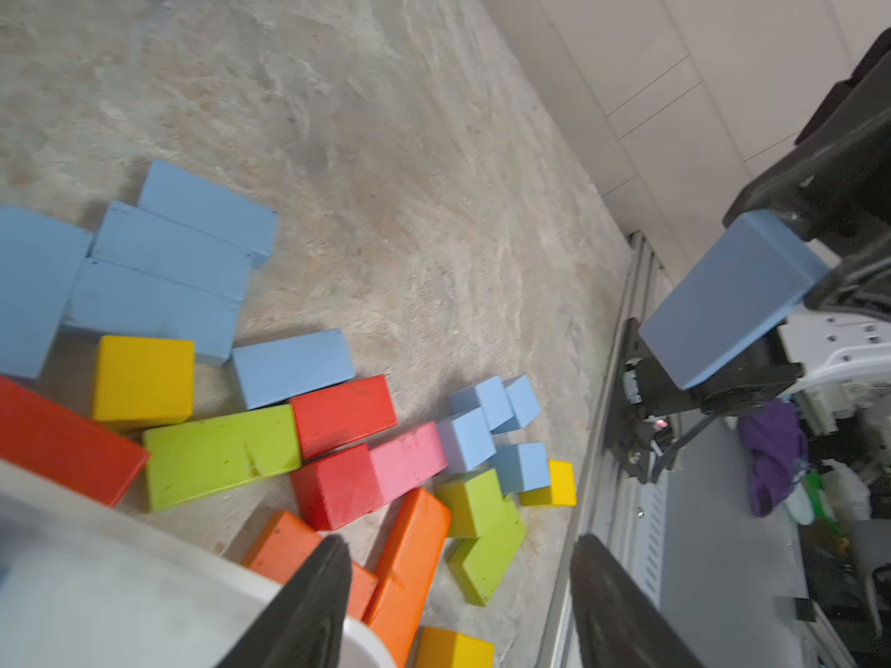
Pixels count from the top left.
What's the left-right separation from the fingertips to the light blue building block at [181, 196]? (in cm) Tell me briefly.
About 13.4 centimetres to the left.

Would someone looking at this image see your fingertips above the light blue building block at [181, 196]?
No.

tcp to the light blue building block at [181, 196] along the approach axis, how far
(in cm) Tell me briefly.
Roughly 14.0 centimetres.

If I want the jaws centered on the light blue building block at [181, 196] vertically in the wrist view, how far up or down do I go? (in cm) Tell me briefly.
Offset is 4.5 centimetres up.

